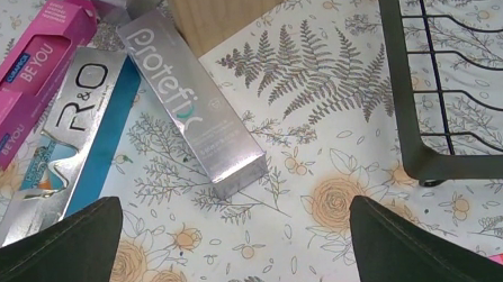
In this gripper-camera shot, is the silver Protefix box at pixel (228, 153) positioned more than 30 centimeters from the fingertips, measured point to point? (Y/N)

N

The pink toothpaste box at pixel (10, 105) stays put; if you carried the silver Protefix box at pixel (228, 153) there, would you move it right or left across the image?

left

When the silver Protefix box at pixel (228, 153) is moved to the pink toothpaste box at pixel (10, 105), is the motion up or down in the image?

up

